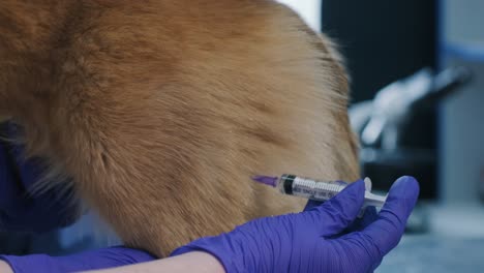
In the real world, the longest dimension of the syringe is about 11.5 centimetres.
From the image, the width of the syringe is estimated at 1.6 centimetres.
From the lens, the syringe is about 89.9 centimetres away.
